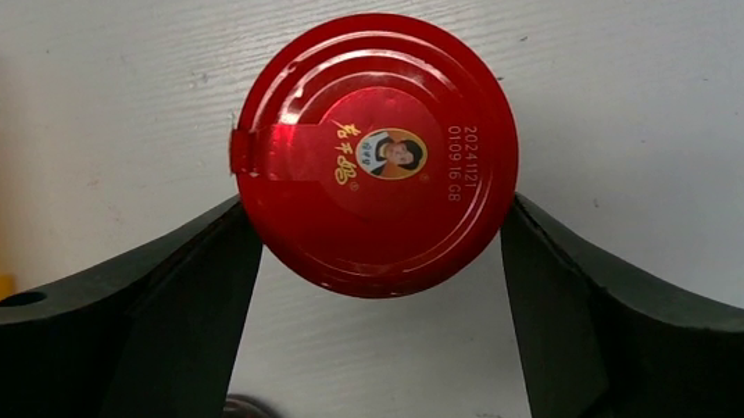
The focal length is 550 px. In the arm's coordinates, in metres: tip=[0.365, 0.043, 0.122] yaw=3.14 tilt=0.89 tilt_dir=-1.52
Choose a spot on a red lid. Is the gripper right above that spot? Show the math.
Red lid: at (374, 139)
Spot straight below the gripper: (381, 204)
Offset right in the image ≈ 0.002 m
Offset up in the image ≈ 0.018 m
Image right, in the arm's axes = (cos(yaw), sin(yaw)) = (cos(3.14), sin(3.14)) = (-1.000, 0.002)
Image up, in the arm's axes = (-sin(yaw), cos(yaw)) = (-0.002, -1.000)
Move = offset right × image right + offset up × image up = 0.002 × (-1.000, 0.002) + 0.018 × (-0.002, -1.000) = (-0.002, -0.018) m
Target = tip + move = (0.365, 0.043) + (-0.002, -0.018) = (0.363, 0.025) m
Distance to move = √((-0.002)² + (-0.018)²) = 0.018 m
Lined up (within 0.02 m)? 0.018 < 0.02, so yes
